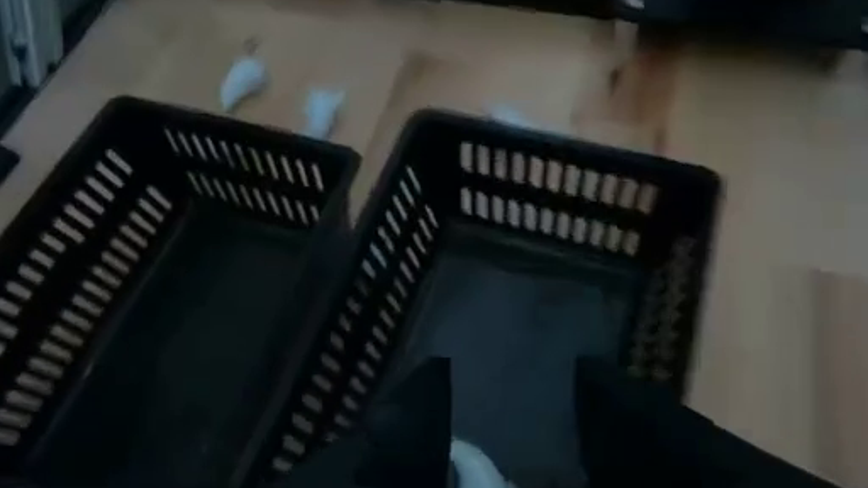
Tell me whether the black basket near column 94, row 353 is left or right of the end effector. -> Left.
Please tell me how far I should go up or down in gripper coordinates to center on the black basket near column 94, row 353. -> 0.051 m down.
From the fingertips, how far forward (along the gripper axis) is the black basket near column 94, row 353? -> 0.107 m.
